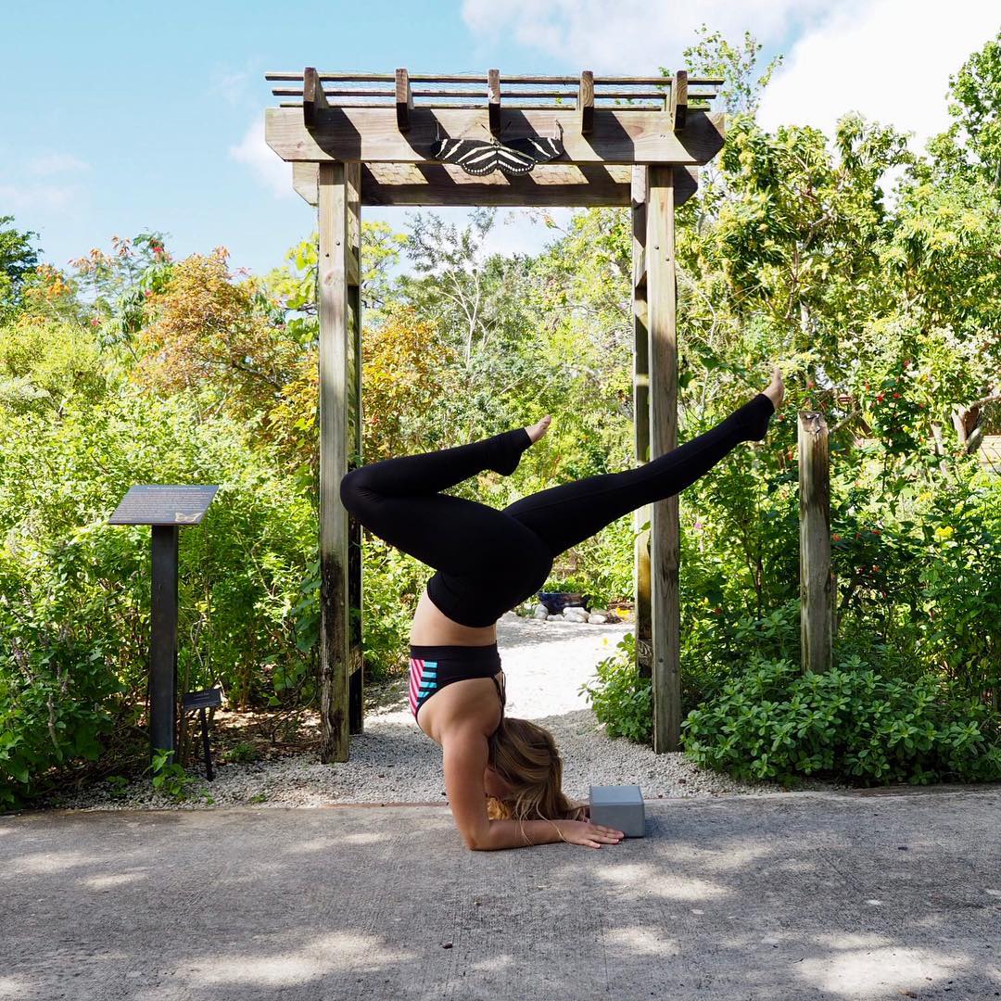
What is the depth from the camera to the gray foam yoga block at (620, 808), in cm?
284.2
